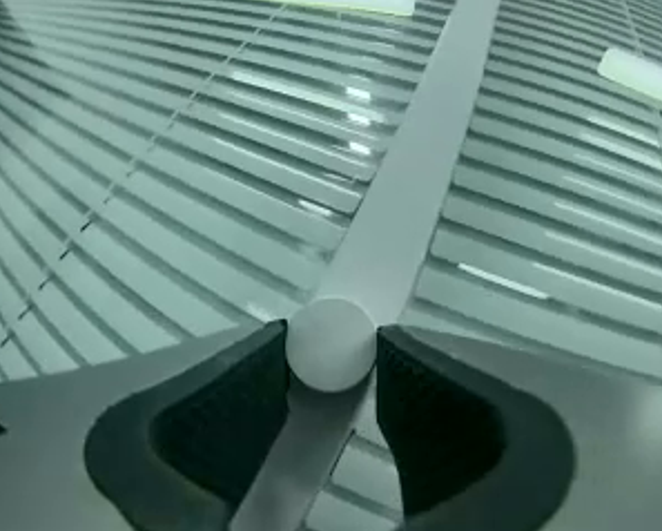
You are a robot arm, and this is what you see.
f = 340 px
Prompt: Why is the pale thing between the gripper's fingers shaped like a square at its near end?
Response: Its near end is actually round, not square.

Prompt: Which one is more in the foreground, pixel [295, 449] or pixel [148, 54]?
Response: That's pixel [295, 449].

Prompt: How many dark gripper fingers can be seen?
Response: Two

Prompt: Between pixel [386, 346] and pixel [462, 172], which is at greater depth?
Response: My answer is pixel [462, 172].

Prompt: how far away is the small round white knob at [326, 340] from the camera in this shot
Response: Close to 12.2 centimeters.

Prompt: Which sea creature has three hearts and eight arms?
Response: An octopus

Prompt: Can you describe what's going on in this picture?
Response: Two dark gripper fingers are closed in around a pale bar with a rounded end. Behind it are rows of light slats with dark gaps between them, curving across the view. Everything has a greenish tint, and there are bright reflections on the slats.

